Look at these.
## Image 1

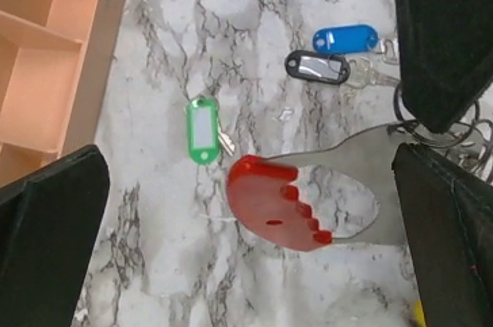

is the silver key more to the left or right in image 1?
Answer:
Right.
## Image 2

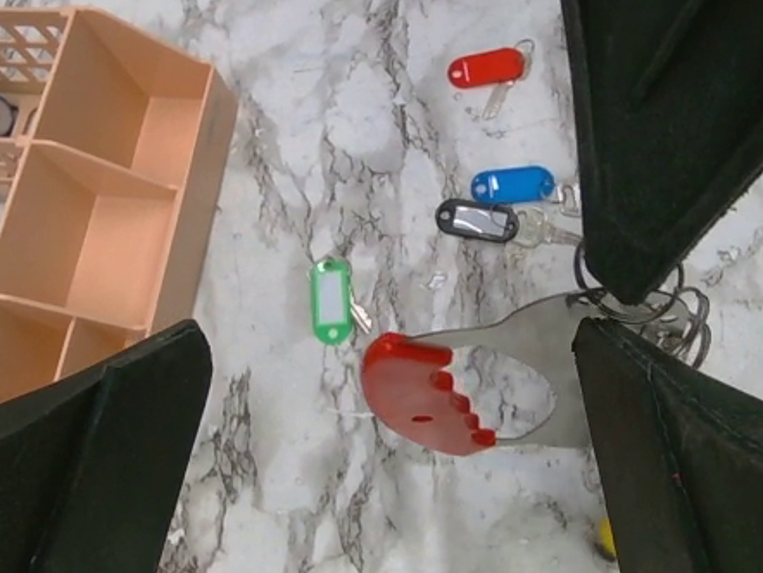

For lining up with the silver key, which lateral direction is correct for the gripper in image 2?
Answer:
Right.
